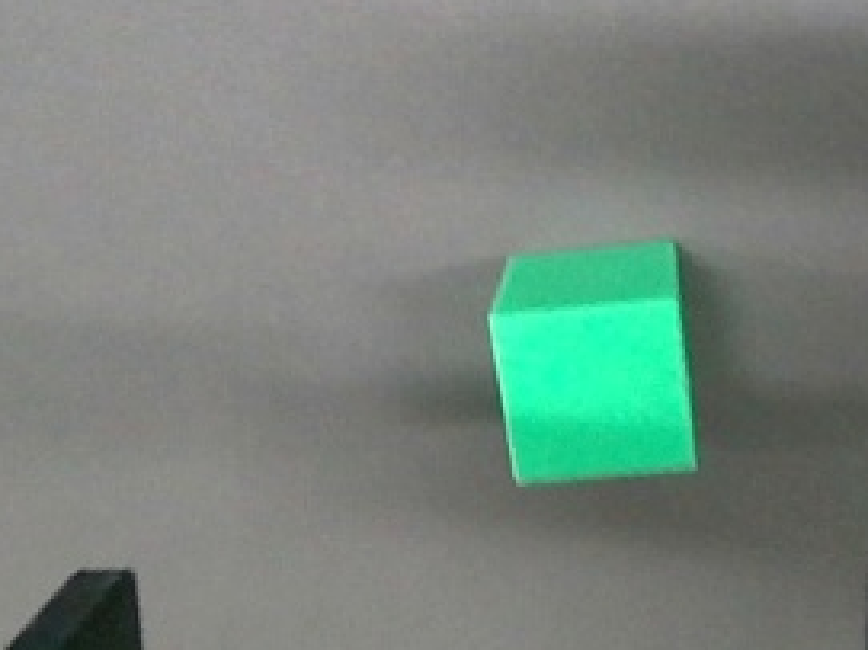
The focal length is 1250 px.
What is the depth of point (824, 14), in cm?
24.3
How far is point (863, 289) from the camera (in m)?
0.256
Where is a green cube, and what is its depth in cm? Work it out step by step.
Location: (587, 325)
Edges: (580, 252), (601, 475)
Span in the image = sqrt((601 - 580)^2 + (475 - 252)^2) = 224 px
Actual span ≈ 4.4 cm
Depth = focal length * actual span / span in the image = 1250 * 4.4 / 224 = 24.6 cm
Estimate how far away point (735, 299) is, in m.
0.259
